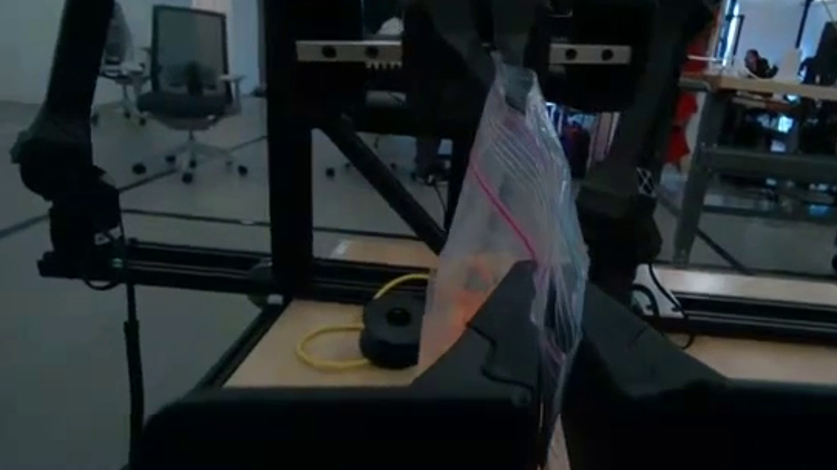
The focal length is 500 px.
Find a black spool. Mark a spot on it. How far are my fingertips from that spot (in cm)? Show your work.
Where the fingertips would meet: pixel (536, 284), depth ≈ 10.9 cm
Black spool: pixel (391, 314), depth ≈ 47.7 cm
Ahead = object depth − fingertip depth = 47.7 − 10.9 = 36.8 cm
Right of the fingertips ≈ -10.3 cm
Down from the fingertips ≈ 9.2 cm
Total distance = √(ahead² + right² + down²) = √(36.8² + (-10.3)² + 9.2²) = 39.3 cm
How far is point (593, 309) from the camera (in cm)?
7.7
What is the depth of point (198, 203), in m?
2.847
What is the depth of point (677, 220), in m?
2.631
